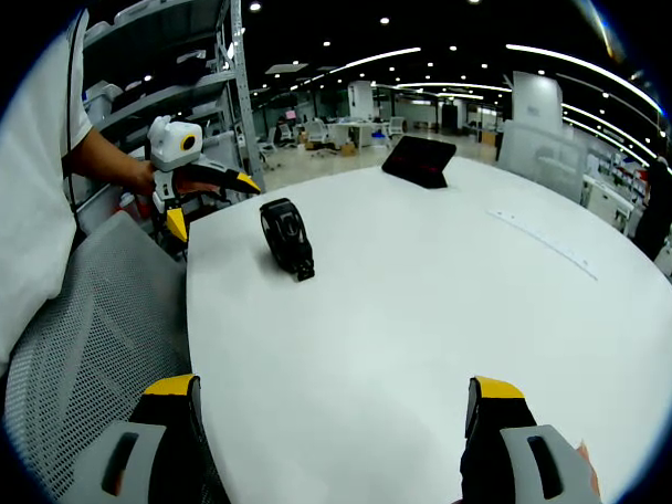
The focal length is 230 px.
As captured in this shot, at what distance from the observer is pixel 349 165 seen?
11.762ft

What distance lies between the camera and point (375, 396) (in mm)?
165

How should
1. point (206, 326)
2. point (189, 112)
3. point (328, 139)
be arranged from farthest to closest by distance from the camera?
point (328, 139) > point (189, 112) > point (206, 326)

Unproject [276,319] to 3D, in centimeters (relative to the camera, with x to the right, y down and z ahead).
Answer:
(-6.5, 7.5, 24.5)

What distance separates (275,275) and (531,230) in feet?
1.614

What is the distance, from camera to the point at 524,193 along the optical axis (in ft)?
1.725

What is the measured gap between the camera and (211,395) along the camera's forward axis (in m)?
0.167

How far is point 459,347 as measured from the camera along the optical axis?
19.2 centimetres

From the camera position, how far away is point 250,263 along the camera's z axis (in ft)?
1.125

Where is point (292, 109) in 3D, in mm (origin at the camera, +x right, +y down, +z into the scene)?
(-1139, -3767, 5301)

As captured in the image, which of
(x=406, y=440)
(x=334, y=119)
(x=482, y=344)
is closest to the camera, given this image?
(x=406, y=440)

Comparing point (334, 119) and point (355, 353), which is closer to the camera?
point (355, 353)

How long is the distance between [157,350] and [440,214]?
1.645ft

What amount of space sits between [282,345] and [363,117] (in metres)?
6.309

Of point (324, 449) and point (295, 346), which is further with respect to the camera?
point (295, 346)

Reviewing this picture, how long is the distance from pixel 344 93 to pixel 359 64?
994 millimetres

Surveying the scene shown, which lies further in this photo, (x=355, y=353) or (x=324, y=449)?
(x=355, y=353)

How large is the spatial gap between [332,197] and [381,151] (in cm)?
429.3

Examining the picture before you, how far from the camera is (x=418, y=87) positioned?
4875 millimetres

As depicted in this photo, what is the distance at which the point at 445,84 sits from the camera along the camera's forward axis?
178.53 inches

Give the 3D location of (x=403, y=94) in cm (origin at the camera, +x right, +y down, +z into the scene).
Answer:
(179.6, -420.7, 501.4)

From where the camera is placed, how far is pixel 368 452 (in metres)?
0.125

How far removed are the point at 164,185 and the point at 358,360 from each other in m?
0.328
